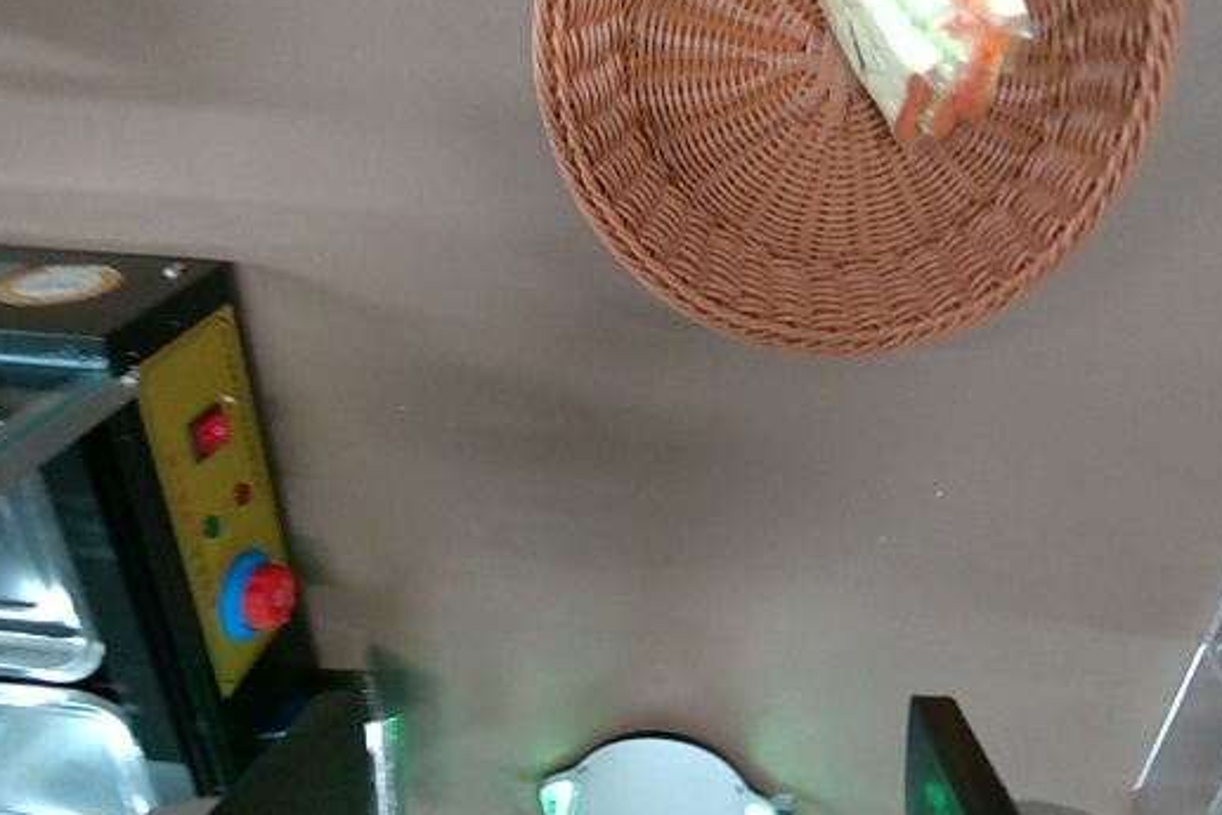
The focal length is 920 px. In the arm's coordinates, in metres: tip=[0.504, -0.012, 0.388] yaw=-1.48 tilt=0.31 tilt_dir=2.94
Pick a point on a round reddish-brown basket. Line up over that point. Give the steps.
Round reddish-brown basket: pixel (724, 154)
Where the gripper would land: (747, 207)
Offset right in the picture ≈ -0.013 m
Offset up in the picture ≈ 0.027 m
Picture right, in the arm's axes = (cos(yaw), sin(yaw)) = (cos(-1.48), sin(-1.48)) = (0.091, -0.996)
Picture up, in the arm's axes = (-sin(yaw), cos(yaw)) = (0.996, 0.091)
Move = offset right · picture right + offset up · picture up = -0.013 · (0.091, -0.996) + 0.027 · (0.996, 0.091) = (0.026, 0.015) m
New position = tip + move = (0.504, -0.012) + (0.026, 0.015) = (0.530, 0.003) m
Distance to move = √(0.026² + 0.015²) = 0.030 m
Lined up before the move (within 0.02 m)? 0.030 ≥ 0.02, so no
